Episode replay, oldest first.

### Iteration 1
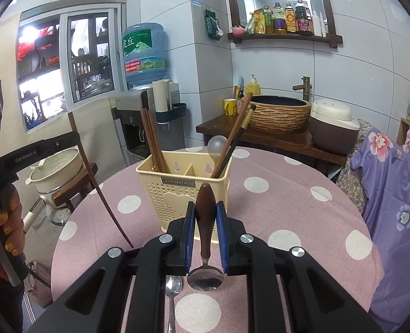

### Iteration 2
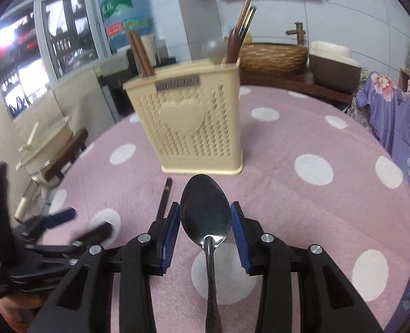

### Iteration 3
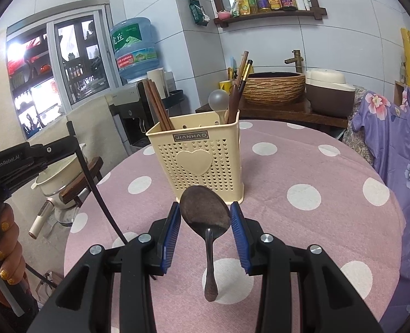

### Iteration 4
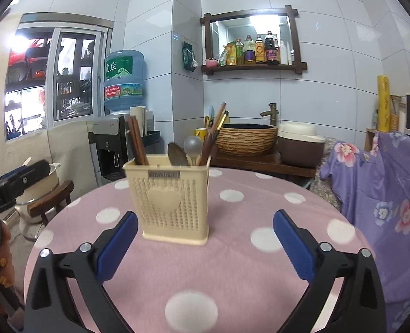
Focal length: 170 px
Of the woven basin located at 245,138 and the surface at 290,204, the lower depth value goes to the surface at 290,204.
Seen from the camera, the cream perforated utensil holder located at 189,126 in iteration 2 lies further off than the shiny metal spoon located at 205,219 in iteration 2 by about 4 in.
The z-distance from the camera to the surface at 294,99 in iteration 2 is 17 in.
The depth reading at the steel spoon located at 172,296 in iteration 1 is 8 in.
